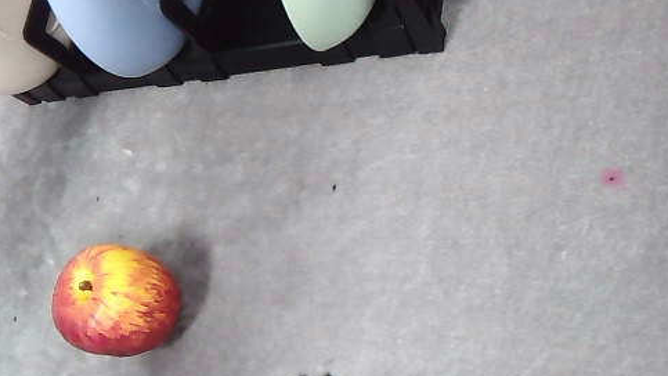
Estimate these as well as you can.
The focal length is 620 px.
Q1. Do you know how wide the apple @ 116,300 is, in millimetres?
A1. About 81 millimetres across.

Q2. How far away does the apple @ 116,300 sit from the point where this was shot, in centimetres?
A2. Close to 38.1 centimetres.

